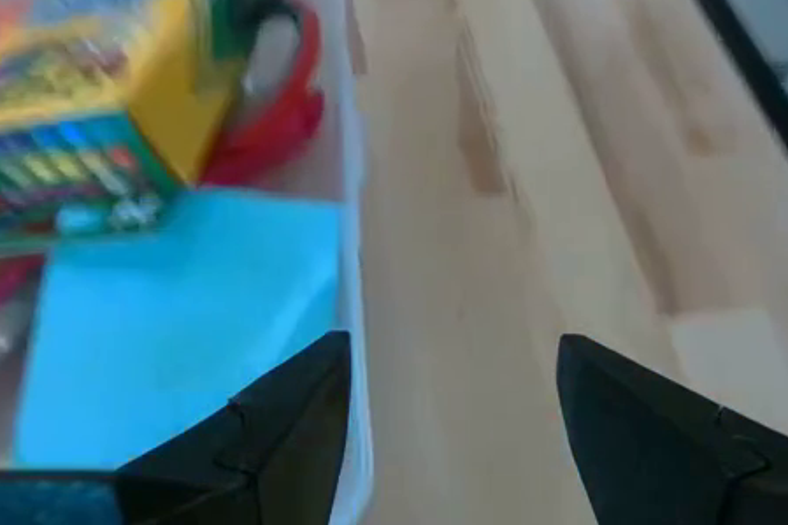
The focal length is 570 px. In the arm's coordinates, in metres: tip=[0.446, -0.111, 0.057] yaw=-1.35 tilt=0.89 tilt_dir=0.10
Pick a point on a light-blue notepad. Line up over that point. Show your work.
Light-blue notepad: pixel (181, 308)
Where the gripper would land: (413, 447)
Offset right in the picture ≈ -0.066 m
Offset up in the picture ≈ 0.028 m
Picture right, in the arm's axes = (cos(yaw), sin(yaw)) = (cos(-1.35), sin(-1.35)) = (0.219, -0.976)
Picture up, in the arm's axes = (-sin(yaw), cos(yaw)) = (0.976, 0.219)
Move = offset right · picture right + offset up · picture up = -0.066 · (0.219, -0.976) + 0.028 · (0.976, 0.219) = (0.013, 0.071) m
Target = tip + move = (0.446, -0.111) + (0.013, 0.071) = (0.459, -0.040) m
Distance to move = √(0.013² + 0.071²) = 0.072 m
Lined up before moving (within 0.02 m)? 0.072 ≥ 0.02, so no
